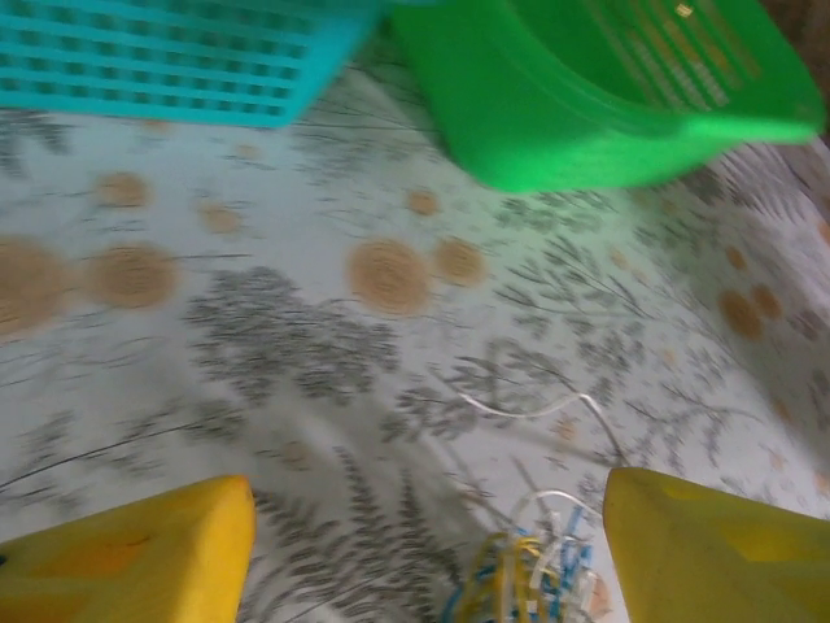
Would a gripper nudging the teal basket at (x=221, y=61) straight to the image's vertical midline push it left or right? Right
To tow the green basket at (x=554, y=94) toward the nearer side edge of the picture, do you pull it left? No
